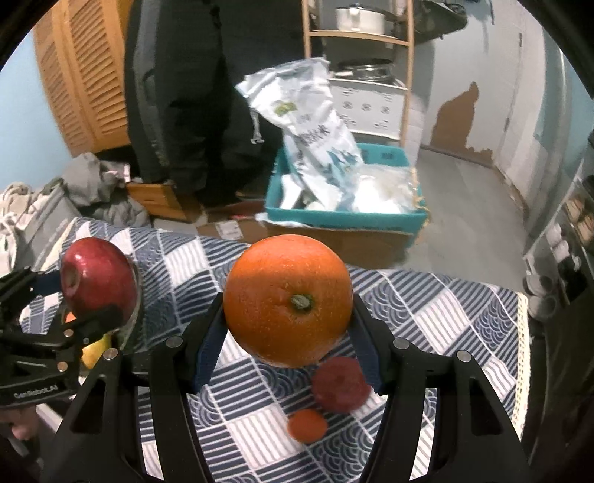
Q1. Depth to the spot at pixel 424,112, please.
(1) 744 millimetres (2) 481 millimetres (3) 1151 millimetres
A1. 1

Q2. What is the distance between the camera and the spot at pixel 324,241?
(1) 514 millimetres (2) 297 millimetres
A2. 1

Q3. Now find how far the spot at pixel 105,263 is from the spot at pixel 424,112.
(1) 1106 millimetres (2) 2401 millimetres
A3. 1

